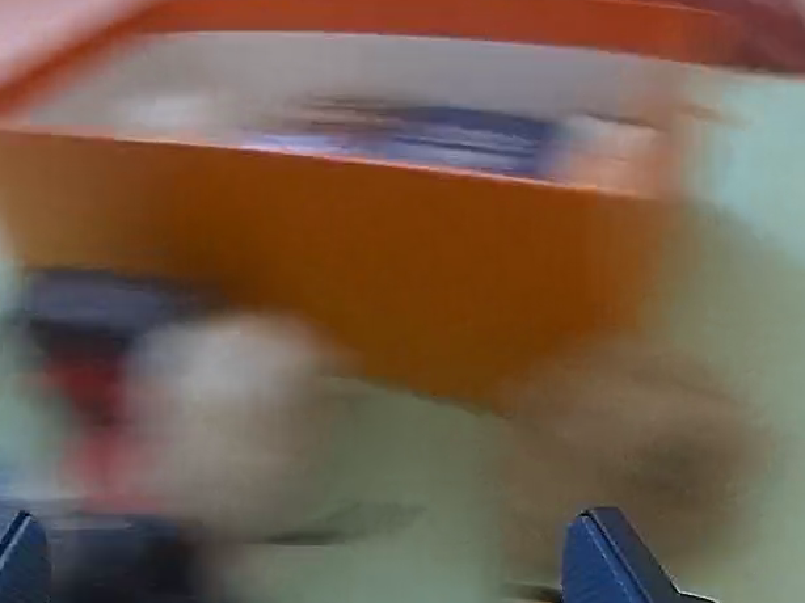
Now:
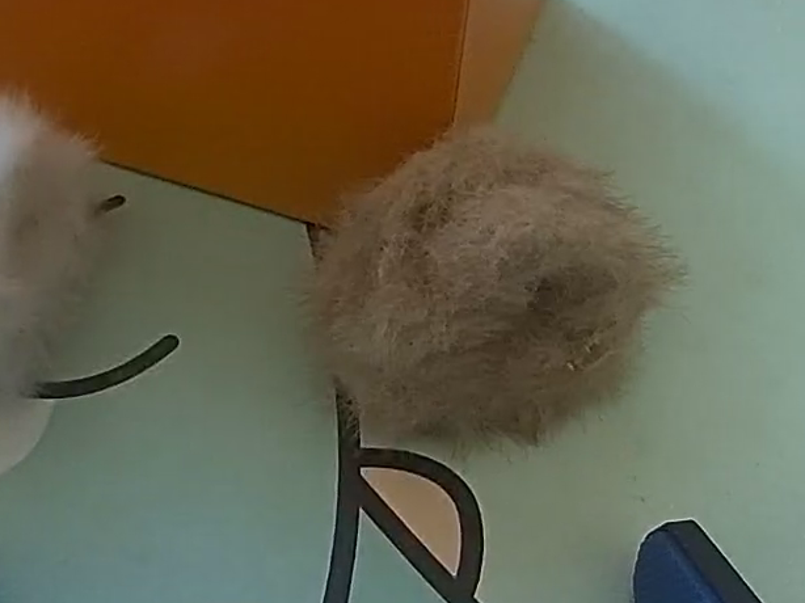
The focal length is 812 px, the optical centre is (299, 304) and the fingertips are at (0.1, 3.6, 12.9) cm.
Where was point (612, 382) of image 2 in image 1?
[729, 535]
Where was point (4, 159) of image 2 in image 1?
[237, 365]
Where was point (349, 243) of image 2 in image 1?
[510, 427]
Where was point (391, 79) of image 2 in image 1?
[544, 300]
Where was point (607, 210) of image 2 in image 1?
[713, 395]
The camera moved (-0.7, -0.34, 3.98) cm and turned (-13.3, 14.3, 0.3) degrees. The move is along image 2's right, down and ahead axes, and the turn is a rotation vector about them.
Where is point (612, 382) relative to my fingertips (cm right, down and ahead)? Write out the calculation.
Match in image 1: (729, 535)
Lens distortion: too large to triangulate
Estimated depth ≈ 13.8 cm
Right of the camera ≈ 5.6 cm
Down from the camera ≈ 1.4 cm
Offset = (right, down, depth) − fingertips = (5.6, 1.4, 13.8) − (0.1, 3.6, 12.9) = (5.5, -2.2, 0.9) cm
Between the fingers? no
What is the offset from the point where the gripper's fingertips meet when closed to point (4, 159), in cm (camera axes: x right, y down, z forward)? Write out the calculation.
Match in image 1: (237, 365)
Lens distortion: too large to triangulate
Estimated depth ≈ 12.2 cm
Right of the camera ≈ -4.7 cm
Down from the camera ≈ -2.3 cm
Offset = (right, down, depth) − fingertips = (-4.7, -2.3, 12.2) − (0.1, 3.6, 12.9) = (-4.8, -5.9, -0.7) cm
Between the fingers? no
